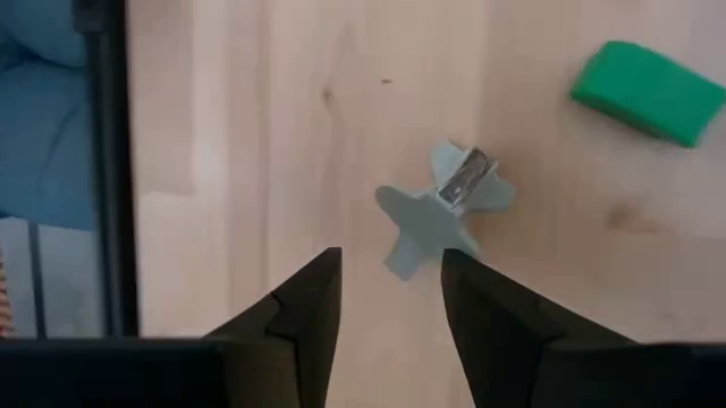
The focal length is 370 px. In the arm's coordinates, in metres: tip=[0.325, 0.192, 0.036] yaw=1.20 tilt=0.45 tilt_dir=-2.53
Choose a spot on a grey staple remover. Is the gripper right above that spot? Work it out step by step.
Grey staple remover: pixel (442, 210)
Where the gripper would land: (425, 240)
Gap right in the image ~ 0.007 m
Gap up in the image ~ 0.012 m
Image right, in the arm's axes = (cos(yaw), sin(yaw)) = (cos(1.20), sin(1.20)) = (0.362, 0.932)
Image up, in the arm's axes = (-sin(yaw), cos(yaw)) = (-0.932, 0.362)
Move = gap right * image right + gap up * image up = 0.007 * (0.362, 0.932) + 0.012 * (-0.932, 0.362) = (-0.009, 0.011) m
Target = tip + move = (0.325, 0.192) + (-0.009, 0.011) = (0.316, 0.203) m
Length of the move = sqrt((-0.009)**2 + 0.011**2) = 0.014 m
Lined up (within 0.02 m)? 0.014 < 0.02, so yes
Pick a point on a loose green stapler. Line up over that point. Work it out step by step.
Loose green stapler: pixel (647, 77)
Where the gripper would land: (425, 240)
Gap right in the image ~ 0.065 m
Gap up in the image ~ 0.054 m
Image right, in the arm's axes = (cos(yaw), sin(yaw)) = (cos(1.20), sin(1.20)) = (0.362, 0.932)
Image up, in the arm's axes = (-sin(yaw), cos(yaw)) = (-0.932, 0.362)
Move = gap right * image right + gap up * image up = 0.065 * (0.362, 0.932) + 0.054 * (-0.932, 0.362) = (-0.027, 0.080) m
Target = tip + move = (0.325, 0.192) + (-0.027, 0.080) = (0.298, 0.272) m
Length of the move = sqrt((-0.027)**2 + 0.080**2) = 0.084 m
Lined up before the move (within 0.02 m)? 0.084 >= 0.02, so no
